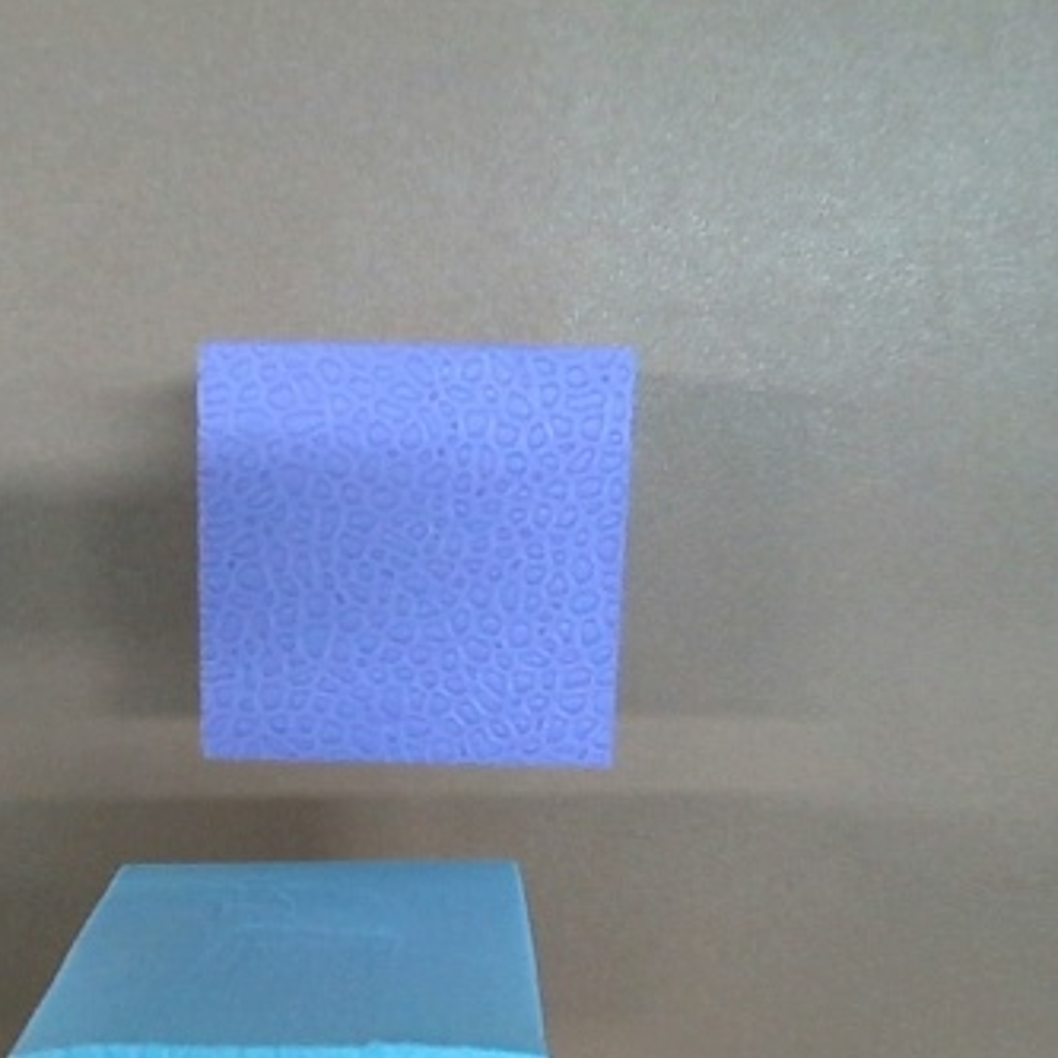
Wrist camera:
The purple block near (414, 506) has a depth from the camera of 6.6 inches.
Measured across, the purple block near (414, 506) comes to 2.3 inches.
